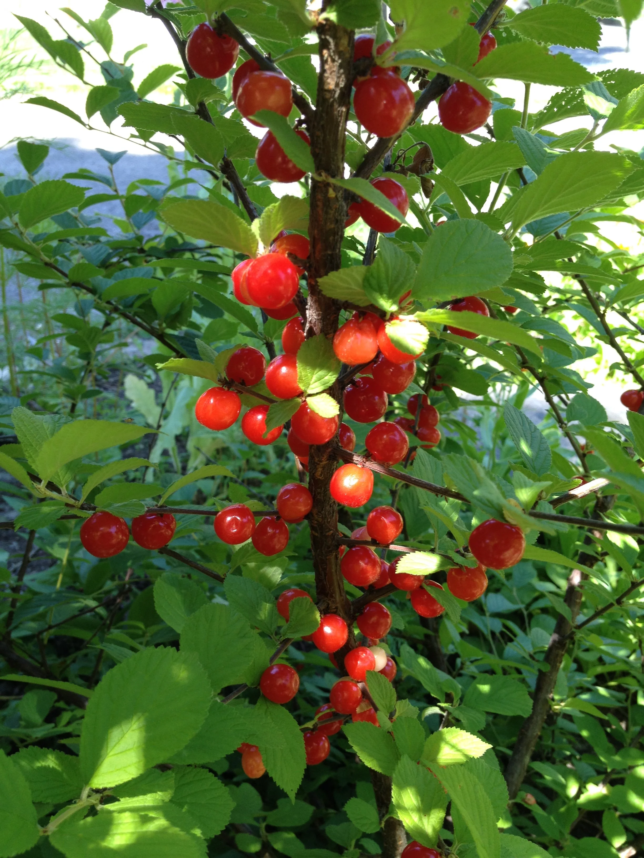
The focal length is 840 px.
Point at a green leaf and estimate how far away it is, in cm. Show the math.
Position in the image: (533, 65)
Edge pixels: (477, 62), (594, 75)
Size in the image = sqrt((594 - 477)**2 + (75 - 62)**2) = 118 px
Physical size ~ 2.8 cm
Depth = focal length * physical size / size in the image = 840 * 2.8 / 118 = 19.9 cm
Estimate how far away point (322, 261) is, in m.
0.211
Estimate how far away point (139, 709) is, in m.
0.183
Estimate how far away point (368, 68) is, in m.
0.192
